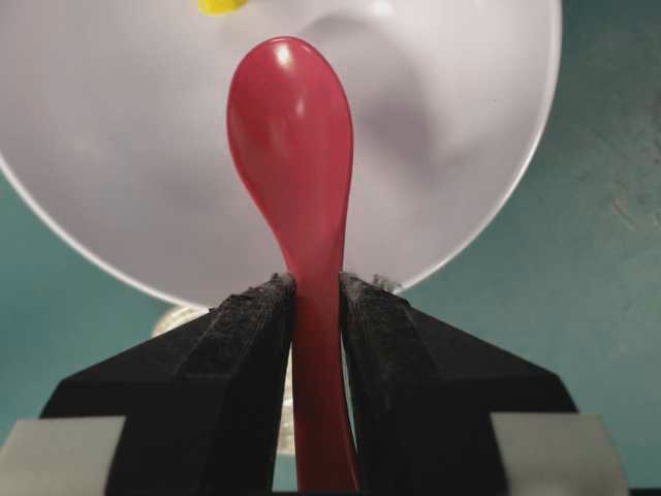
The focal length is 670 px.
If I'm looking through this camera, how far away is the spot at pixel (575,118)? No need to be exact. Reply in plain English. -> From the lens, the spot at pixel (575,118) is about 228 mm away.
Tell me the distance from the viewpoint to the spot at pixel (404,33). No need to be exact. Reply in plain English. -> From the viewpoint of this photo, the spot at pixel (404,33) is 193 mm away.
How far does the camera sit from the spot at pixel (567,377)? No need to be exact. Reply in plain English. -> Seen from the camera, the spot at pixel (567,377) lies at a depth of 305 mm.
is the camera less than 100 mm away from the spot at pixel (551,119) -> No.
Depth reading at the spot at pixel (497,43)? No need to be exact. Reply in plain English. -> The distance from the camera to the spot at pixel (497,43) is 165 mm.
Given 540 mm, is the spot at pixel (640,478) nearer the camera than that? -> Yes.
What's the camera's distance to the spot at pixel (573,36)? No need to be exact. Reply in plain English. -> The distance between the lens and the spot at pixel (573,36) is 211 mm.
